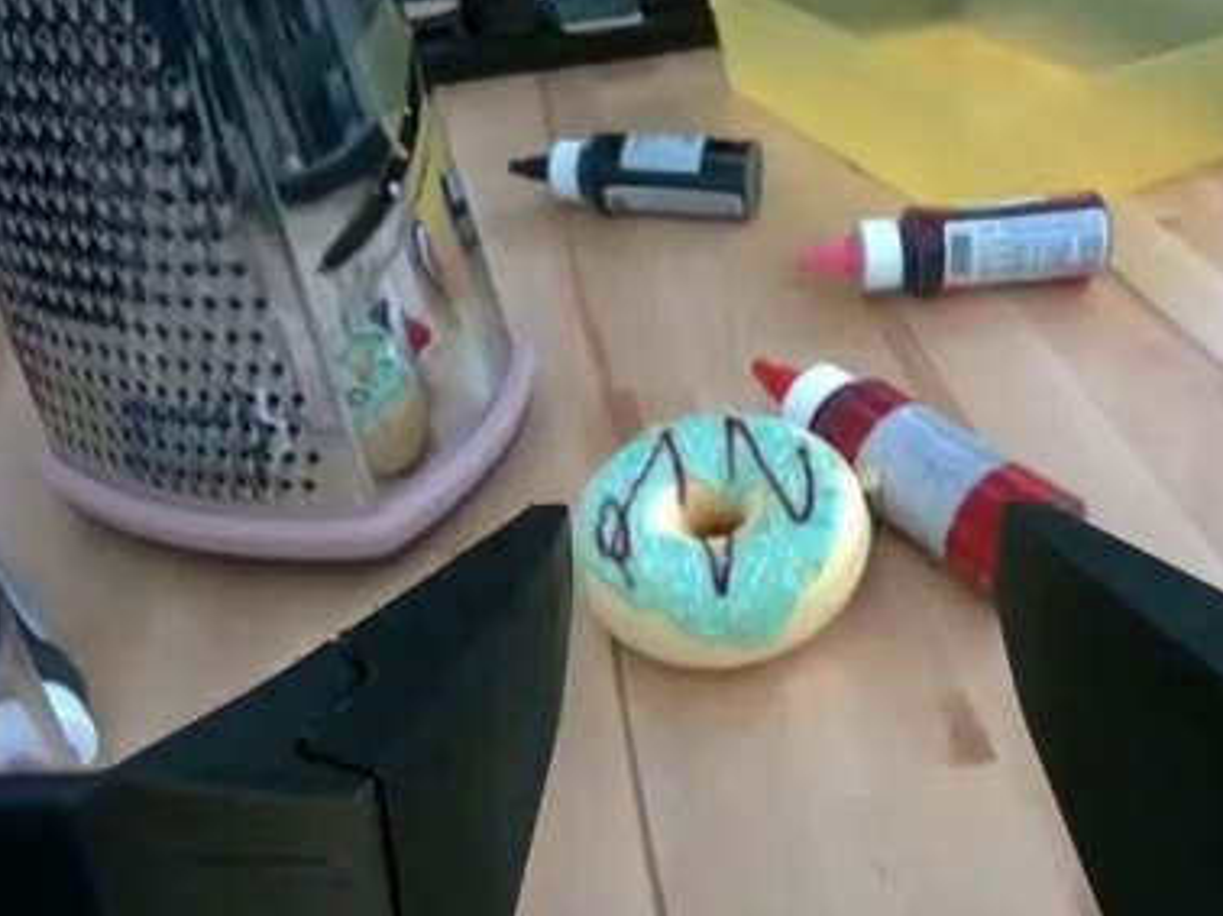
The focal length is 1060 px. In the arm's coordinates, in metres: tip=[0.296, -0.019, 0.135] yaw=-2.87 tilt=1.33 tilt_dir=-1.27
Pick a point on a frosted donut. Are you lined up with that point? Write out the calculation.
Frosted donut: at (719, 522)
Spot straight below the gripper: below the image
Offset right in the image ≈ -0.022 m
Offset up in the image ≈ 0.145 m
Image right, in the arm's axes = (cos(yaw), sin(yaw)) = (cos(-2.87), sin(-2.87)) = (-0.963, -0.268)
Image up, in the arm's axes = (-sin(yaw), cos(yaw)) = (0.268, -0.963)
Move = offset right × image right + offset up × image up = -0.022 × (-0.963, -0.268) + 0.145 × (0.268, -0.963) = (0.060, -0.134) m
Target = tip + move = (0.296, -0.019) + (0.060, -0.134) = (0.356, -0.153) m
Length of the move = √(0.060² + (-0.134)²) = 0.147 m
Lined up (within 0.02 m)? 0.147 ≥ 0.02, so no
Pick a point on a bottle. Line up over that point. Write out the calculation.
Bottle: at (684, 176)
Spot straight below the gripper: below the image
Offset right in the image ≈ -0.036 m
Offset up in the image ≈ 0.361 m
Image right, in the arm's axes = (cos(yaw), sin(yaw)) = (cos(-2.87), sin(-2.87)) = (-0.963, -0.268)
Image up, in the arm's axes = (-sin(yaw), cos(yaw)) = (0.268, -0.963)
Move = offset right × image right + offset up × image up = -0.036 × (-0.963, -0.268) + 0.361 × (0.268, -0.963) = (0.131, -0.338) m
Target = tip + move = (0.296, -0.019) + (0.131, -0.338) = (0.427, -0.357) m
Length of the move = √(0.131² + (-0.338)²) = 0.362 m
Lined up already (within 0.02 m)? 0.362 ≥ 0.02, so no
